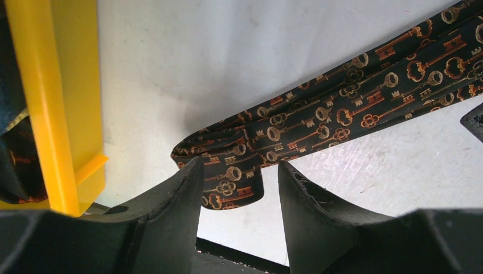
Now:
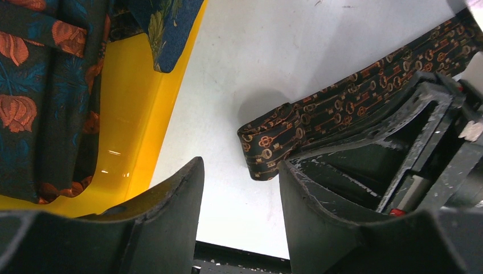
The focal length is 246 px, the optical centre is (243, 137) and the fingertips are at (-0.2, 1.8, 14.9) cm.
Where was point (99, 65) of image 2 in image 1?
out of view
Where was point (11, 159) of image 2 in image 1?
out of view
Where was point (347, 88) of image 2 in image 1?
[336, 89]
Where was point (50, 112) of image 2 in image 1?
out of view
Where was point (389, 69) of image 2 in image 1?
[431, 48]
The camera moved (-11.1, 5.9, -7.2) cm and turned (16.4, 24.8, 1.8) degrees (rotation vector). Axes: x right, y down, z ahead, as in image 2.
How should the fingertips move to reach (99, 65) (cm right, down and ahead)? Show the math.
Match in image 1: out of view, so can't triangulate
Depth ≈ 14.1 cm
Right of the camera = (x − centre x) × depth ÷ focal length = (99 − 243) × 14.1 ÷ 246 = -8.3 cm
Down from the camera = (y − centre y) × depth ÷ focal length = (65 − 137) × 14.1 ÷ 246 = -4.1 cm
Offset = (right, down, depth) − fingertips = (-8.3, -4.1, 14.1) − (-0.2, 1.8, 14.9) = (-8.1, -5.9, -0.8) cm
Between the fingers? no
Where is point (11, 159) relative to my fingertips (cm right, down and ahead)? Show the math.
Match in image 1: out of view, so can't triangulate
Depth ≈ 13.1 cm
Right of the camera = (x − centre x) × depth ÷ focal length = (11 − 243) × 13.1 ÷ 246 = -12.4 cm
Down from the camera = (y − centre y) × depth ÷ focal length = (159 − 137) × 13.1 ÷ 246 = 1.2 cm
Offset = (right, down, depth) − fingertips = (-12.4, 1.2, 13.1) − (-0.2, 1.8, 14.9) = (-12.2, -0.6, -1.8) cm
Between the fingers? no
